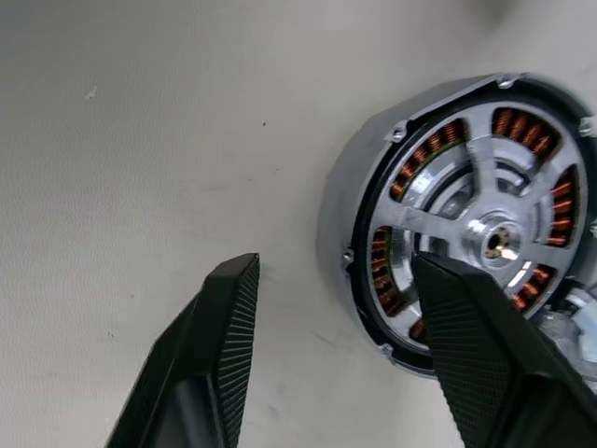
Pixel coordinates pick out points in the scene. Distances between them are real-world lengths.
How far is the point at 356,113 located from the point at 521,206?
57mm

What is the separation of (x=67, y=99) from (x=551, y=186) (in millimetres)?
139

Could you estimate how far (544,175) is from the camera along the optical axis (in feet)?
0.361

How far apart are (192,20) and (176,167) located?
39 millimetres

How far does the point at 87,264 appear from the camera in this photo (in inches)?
4.10

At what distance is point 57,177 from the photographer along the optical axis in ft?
0.316

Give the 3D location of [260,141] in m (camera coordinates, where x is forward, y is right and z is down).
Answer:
(0.109, -0.010, -0.025)

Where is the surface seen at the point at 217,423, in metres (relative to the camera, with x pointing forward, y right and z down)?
(0.063, -0.013, 0.034)

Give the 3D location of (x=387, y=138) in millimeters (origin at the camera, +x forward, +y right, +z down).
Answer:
(96, 24, -23)

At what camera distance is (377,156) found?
0.097m

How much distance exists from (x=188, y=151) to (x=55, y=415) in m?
0.093

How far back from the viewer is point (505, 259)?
0.115m

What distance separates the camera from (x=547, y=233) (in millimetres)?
117

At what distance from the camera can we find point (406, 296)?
11.1 centimetres

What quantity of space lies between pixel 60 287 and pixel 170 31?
7.7 centimetres

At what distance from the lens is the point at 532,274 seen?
123 millimetres

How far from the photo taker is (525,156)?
0.356ft

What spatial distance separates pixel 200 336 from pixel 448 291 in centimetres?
5.2
